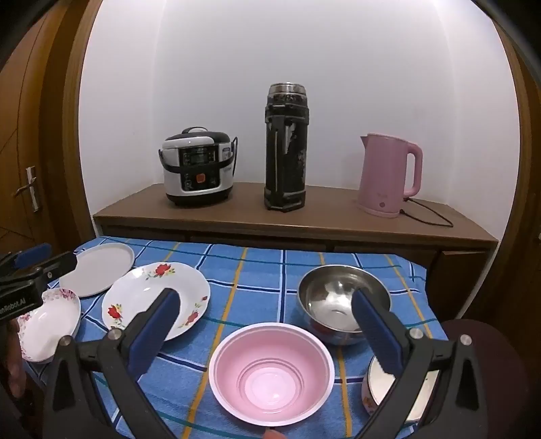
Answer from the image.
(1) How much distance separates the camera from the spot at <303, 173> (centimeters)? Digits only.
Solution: 52.2
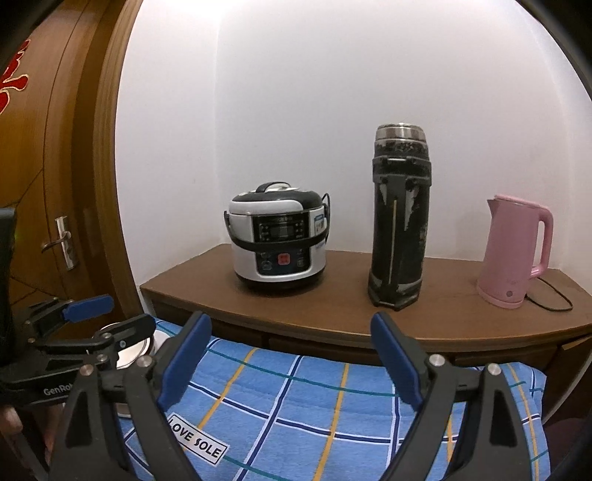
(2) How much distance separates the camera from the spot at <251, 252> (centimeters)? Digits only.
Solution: 43.1
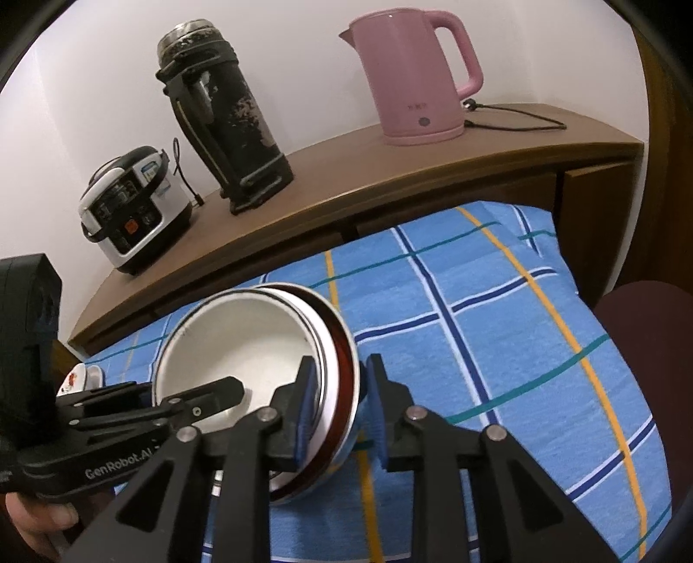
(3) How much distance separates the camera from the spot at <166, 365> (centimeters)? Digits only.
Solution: 13.4
